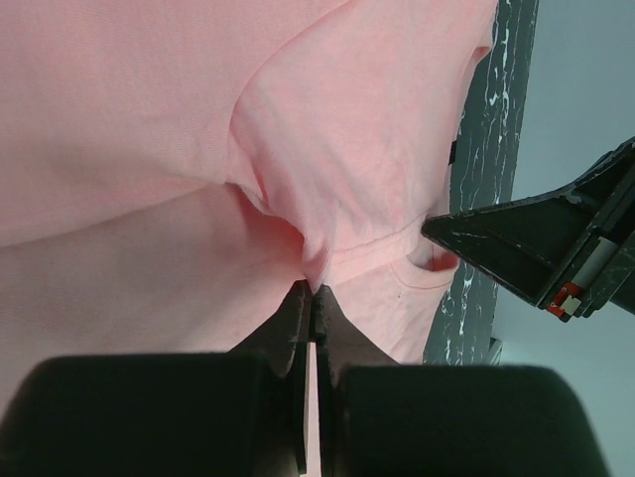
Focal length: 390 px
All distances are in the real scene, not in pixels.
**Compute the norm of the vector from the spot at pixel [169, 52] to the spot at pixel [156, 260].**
60mm

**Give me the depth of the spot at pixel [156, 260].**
118mm

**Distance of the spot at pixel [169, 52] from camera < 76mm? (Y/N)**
N

